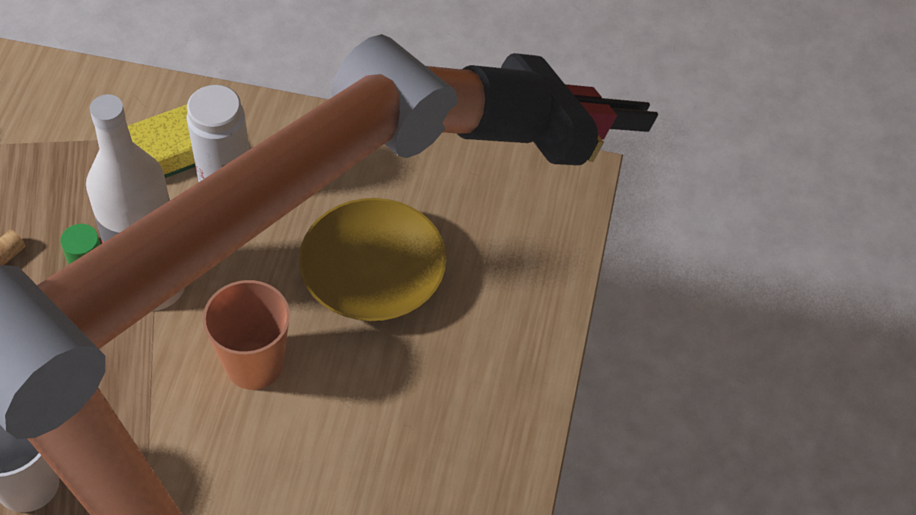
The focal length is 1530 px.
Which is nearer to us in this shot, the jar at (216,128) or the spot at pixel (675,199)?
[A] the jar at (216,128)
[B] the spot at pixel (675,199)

A

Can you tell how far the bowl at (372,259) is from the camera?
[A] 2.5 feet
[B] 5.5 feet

B

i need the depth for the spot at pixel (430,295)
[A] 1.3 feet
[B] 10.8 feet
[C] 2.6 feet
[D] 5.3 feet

D

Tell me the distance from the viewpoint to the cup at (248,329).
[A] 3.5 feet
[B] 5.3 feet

B

